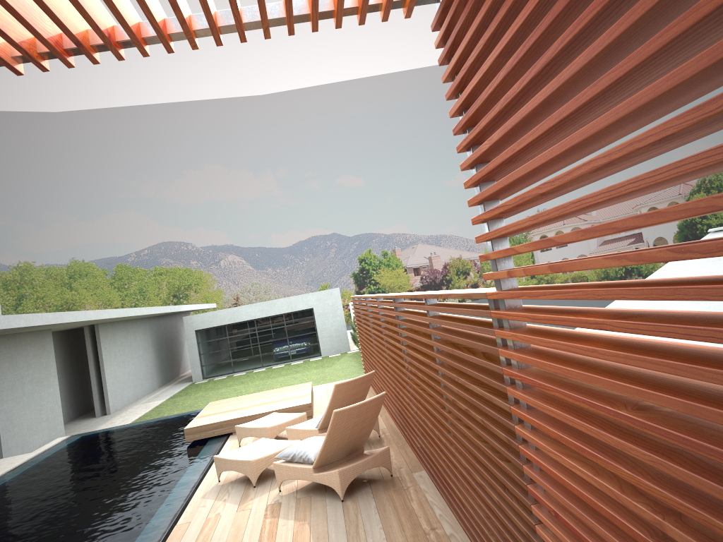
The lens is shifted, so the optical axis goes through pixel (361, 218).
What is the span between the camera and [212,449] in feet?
29.4

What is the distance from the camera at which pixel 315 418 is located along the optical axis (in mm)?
8318

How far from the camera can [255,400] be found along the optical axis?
36.9 feet

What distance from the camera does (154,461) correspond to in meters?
8.91

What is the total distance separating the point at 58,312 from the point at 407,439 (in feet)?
32.3

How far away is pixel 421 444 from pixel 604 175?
487 centimetres

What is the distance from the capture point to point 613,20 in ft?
5.05

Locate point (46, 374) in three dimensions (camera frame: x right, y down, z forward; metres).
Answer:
(-8.18, 4.04, 16.18)

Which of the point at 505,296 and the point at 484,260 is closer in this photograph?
the point at 505,296

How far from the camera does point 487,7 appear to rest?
2.18 meters

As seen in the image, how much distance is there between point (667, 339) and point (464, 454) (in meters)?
7.97

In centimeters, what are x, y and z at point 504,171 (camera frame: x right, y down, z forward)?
(59, -19, 257)

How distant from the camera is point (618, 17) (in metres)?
1.53

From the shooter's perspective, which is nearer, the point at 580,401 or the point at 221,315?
the point at 580,401

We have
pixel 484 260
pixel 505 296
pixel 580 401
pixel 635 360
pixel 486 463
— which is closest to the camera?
pixel 635 360

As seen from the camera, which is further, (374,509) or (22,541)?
(22,541)

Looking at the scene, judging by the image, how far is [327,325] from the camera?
2709 centimetres

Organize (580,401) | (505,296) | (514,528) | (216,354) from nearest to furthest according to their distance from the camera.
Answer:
(580,401) < (505,296) < (514,528) < (216,354)

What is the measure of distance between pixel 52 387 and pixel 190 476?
10686 millimetres

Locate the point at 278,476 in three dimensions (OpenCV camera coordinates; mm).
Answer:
(-839, 2604, 6311)

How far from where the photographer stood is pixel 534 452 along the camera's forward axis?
8.59 ft

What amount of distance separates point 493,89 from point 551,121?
0.49 metres

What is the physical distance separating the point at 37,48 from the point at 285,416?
716 cm
